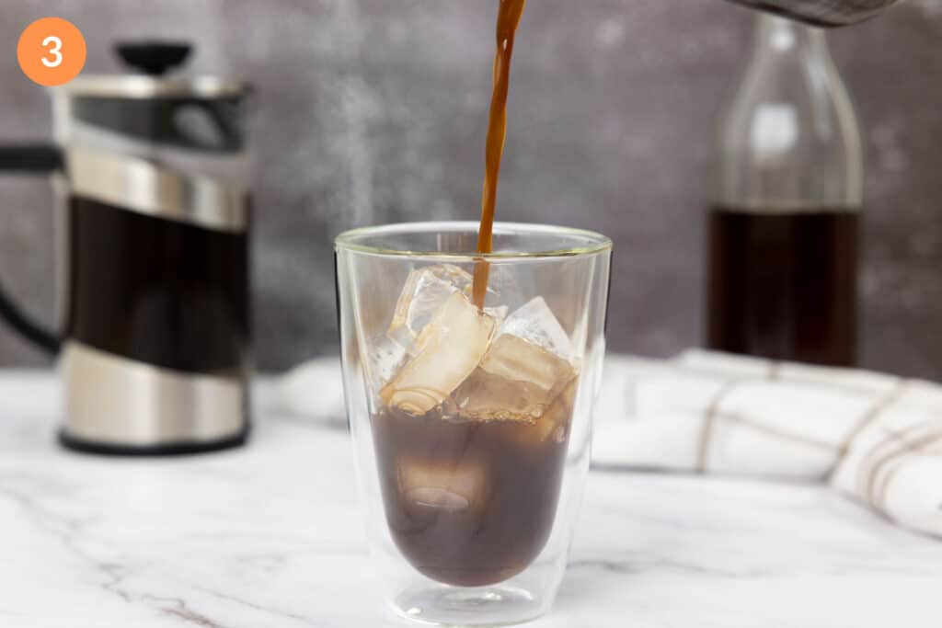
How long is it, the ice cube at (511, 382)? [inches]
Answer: 1.5 inches
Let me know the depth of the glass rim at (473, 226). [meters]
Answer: 0.575 meters
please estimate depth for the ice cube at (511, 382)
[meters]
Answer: 0.535 meters
